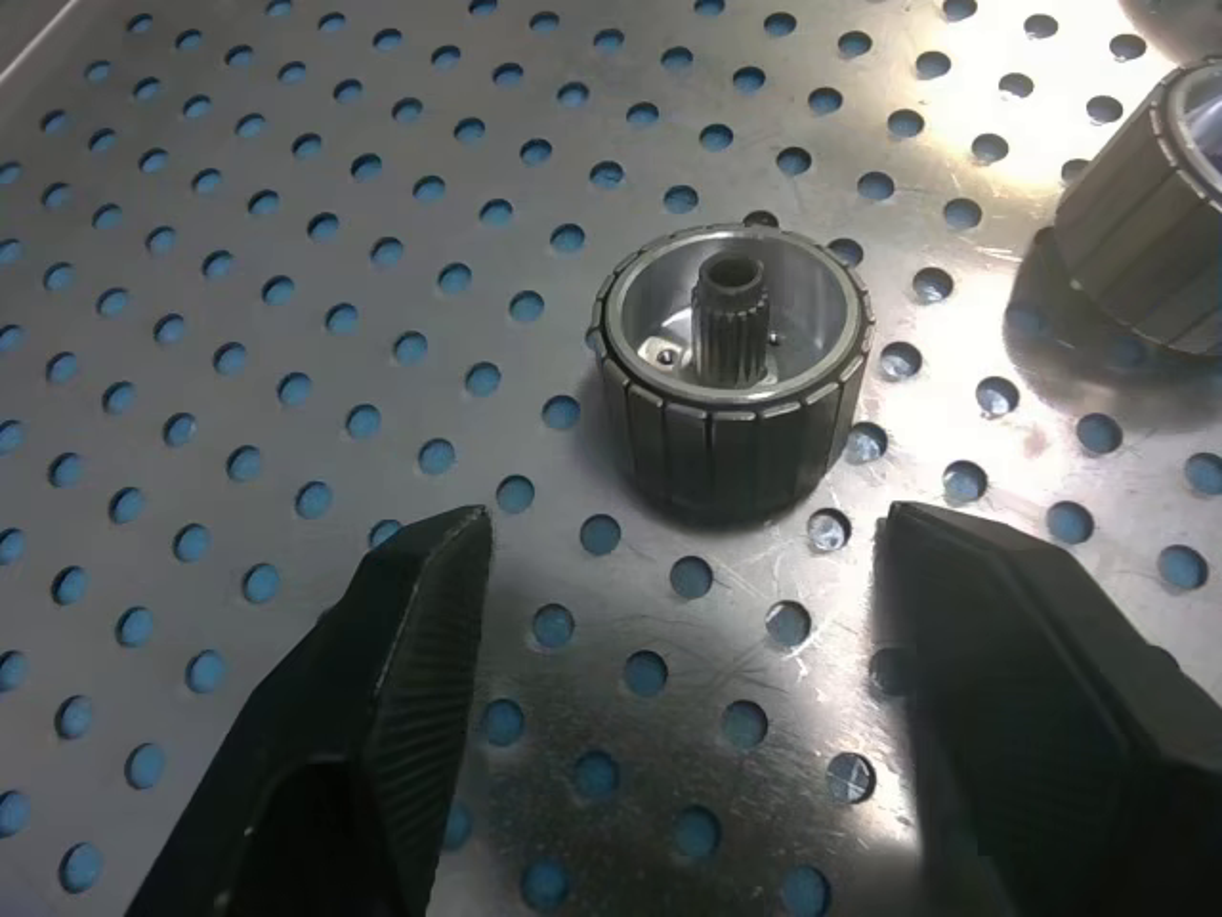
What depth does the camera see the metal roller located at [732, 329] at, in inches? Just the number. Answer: 3.7
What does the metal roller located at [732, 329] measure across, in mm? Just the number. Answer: 34
